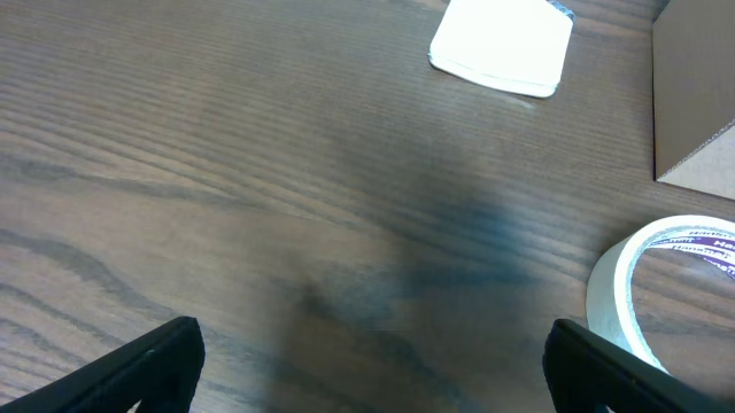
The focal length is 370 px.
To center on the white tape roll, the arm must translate right.
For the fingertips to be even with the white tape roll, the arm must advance 7.7 cm.
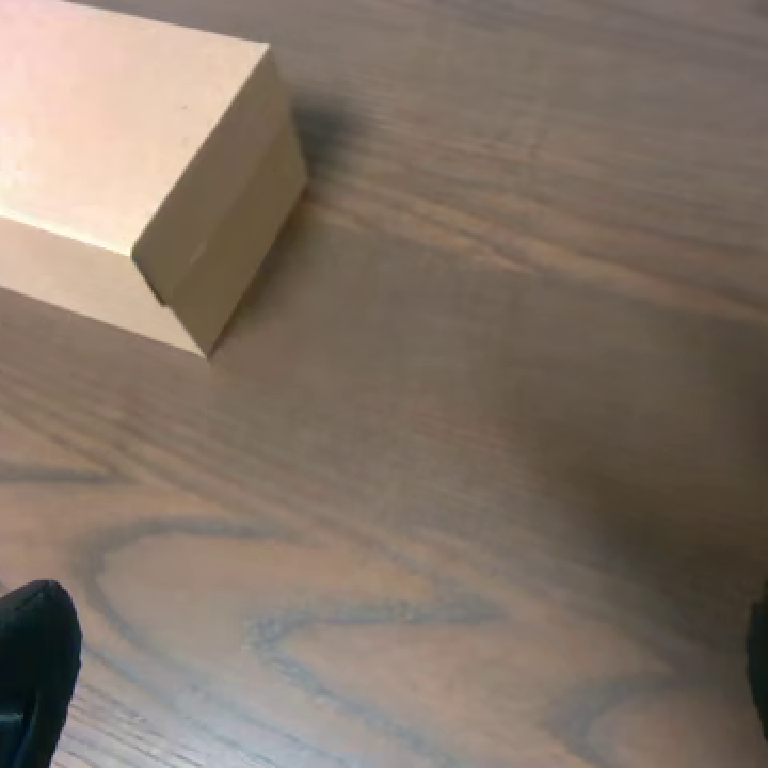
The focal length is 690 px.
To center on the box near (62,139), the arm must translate left.
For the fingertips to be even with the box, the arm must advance 25.6 cm.
